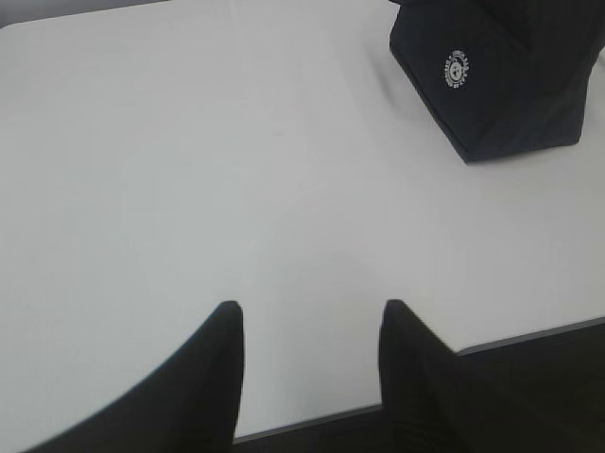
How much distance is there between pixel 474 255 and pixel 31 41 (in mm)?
598

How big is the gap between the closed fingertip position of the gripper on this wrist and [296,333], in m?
0.245

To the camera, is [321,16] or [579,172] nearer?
[579,172]

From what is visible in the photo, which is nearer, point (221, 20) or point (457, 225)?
point (457, 225)

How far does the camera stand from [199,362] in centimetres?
8.7

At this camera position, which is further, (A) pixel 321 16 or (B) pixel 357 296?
(A) pixel 321 16

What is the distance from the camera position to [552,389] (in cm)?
32.6

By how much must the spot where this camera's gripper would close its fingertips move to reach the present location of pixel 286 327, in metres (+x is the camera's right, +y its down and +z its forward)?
(-0.015, 0.054, 0.241)

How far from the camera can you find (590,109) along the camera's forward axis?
0.489 meters

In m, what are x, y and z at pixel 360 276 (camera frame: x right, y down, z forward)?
(0.048, 0.054, 0.386)

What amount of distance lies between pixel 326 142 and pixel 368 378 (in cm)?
24.1

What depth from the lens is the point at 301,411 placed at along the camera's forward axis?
0.324 meters

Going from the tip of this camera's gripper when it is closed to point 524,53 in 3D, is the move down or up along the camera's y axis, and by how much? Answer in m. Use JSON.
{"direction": "up", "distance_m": 0.157}

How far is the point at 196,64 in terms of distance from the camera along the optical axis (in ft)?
1.851

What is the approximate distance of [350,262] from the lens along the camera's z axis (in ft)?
1.290

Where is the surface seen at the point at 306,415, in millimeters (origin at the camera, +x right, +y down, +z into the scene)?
(3, 141, 322)

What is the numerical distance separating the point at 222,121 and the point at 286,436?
32.2 cm

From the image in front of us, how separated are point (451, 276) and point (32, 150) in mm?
430

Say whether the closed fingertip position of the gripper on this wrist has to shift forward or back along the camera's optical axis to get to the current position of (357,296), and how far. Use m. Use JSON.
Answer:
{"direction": "forward", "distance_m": 0.254}

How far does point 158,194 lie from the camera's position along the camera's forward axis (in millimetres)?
444

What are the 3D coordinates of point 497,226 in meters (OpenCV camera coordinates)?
(0.171, 0.013, 0.410)

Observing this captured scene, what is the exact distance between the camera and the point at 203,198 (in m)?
0.440

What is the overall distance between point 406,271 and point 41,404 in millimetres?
290

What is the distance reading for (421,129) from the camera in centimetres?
48.4

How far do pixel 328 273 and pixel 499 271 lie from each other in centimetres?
14.0
